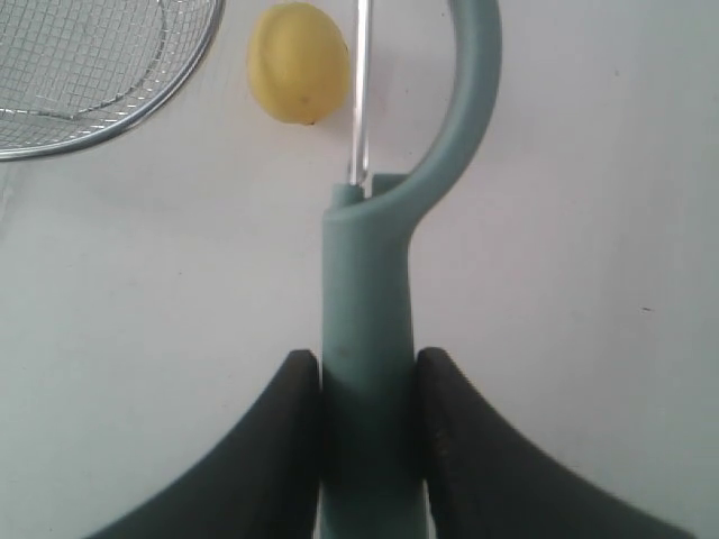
Prompt: Has the basket got more than 30 inches of space between it and the camera? Write 1 for yes and 0 for no.
Response: 0

Prompt: What distance is the spot at pixel (x=479, y=299) from the camera at? In inches, please.
Response: 13.0

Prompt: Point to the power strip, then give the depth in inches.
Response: not in view

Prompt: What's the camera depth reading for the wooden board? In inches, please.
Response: not in frame

Prompt: Please tell me the depth of the tabletop @ (x=562, y=225) as seen from the camera. In inches, please.
Response: 13.3

Prompt: Is a lemon visible? Write 1 for yes and 0 for no.
Response: 1

